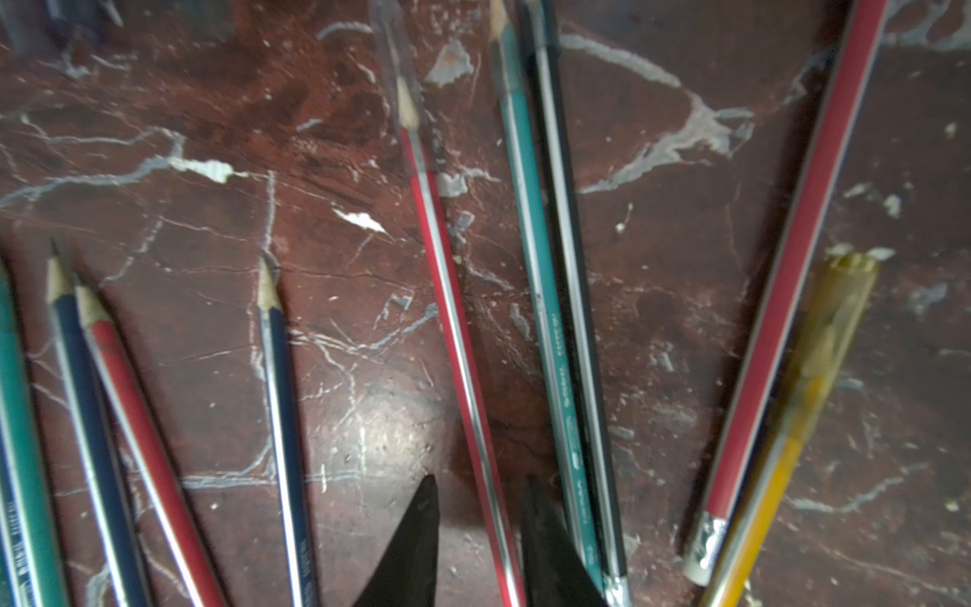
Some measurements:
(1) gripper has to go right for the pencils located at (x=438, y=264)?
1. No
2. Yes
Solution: 1. No
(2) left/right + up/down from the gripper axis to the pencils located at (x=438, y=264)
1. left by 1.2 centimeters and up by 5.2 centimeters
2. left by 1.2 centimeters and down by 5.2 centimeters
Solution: 1. left by 1.2 centimeters and up by 5.2 centimeters
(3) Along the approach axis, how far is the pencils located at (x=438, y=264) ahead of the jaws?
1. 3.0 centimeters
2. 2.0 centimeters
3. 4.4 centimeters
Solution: 1. 3.0 centimeters
